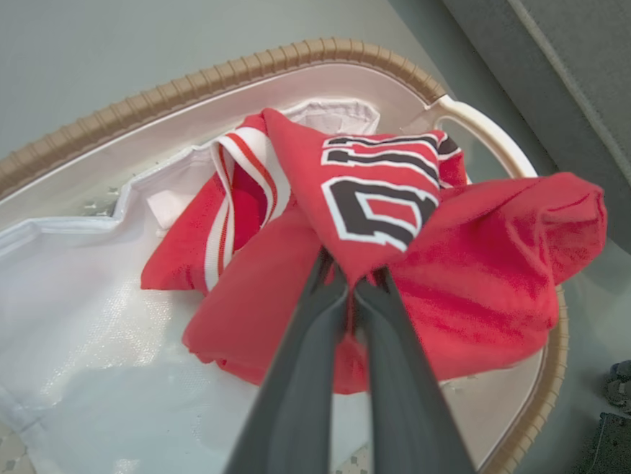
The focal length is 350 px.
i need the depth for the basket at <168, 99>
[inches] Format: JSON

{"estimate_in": 6.0}

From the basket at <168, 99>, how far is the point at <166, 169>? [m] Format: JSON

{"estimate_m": 0.039}

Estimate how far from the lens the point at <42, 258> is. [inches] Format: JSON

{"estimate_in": 6.7}

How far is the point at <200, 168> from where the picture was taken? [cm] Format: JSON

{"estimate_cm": 19.0}

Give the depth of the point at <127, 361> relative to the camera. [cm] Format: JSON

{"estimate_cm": 21.9}

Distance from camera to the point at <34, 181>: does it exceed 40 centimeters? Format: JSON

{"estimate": false}

